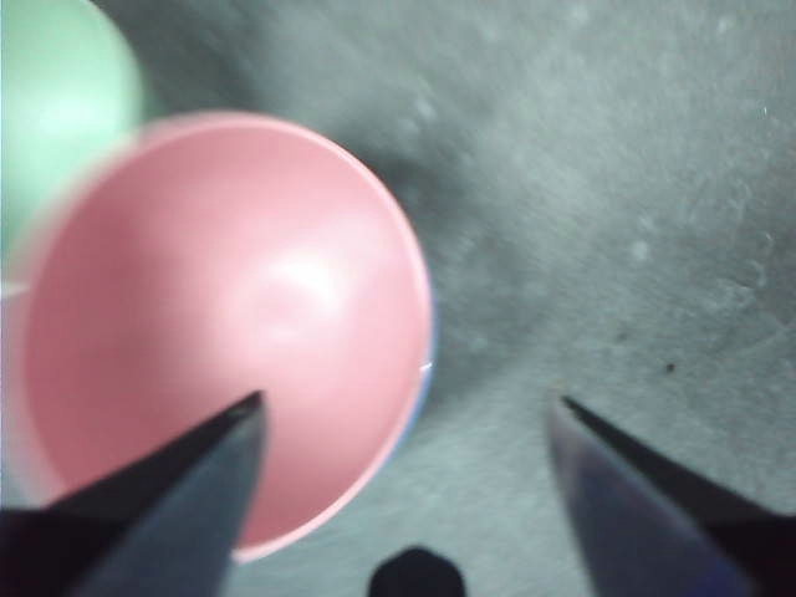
Input: In order to align with the red bowl at (236,260), should the arm translate left or right?
Output: left
Input: By how much should the gripper move forward to bring its tips level with the red bowl at (236,260) in cm? Just the number.
Output: 12.5
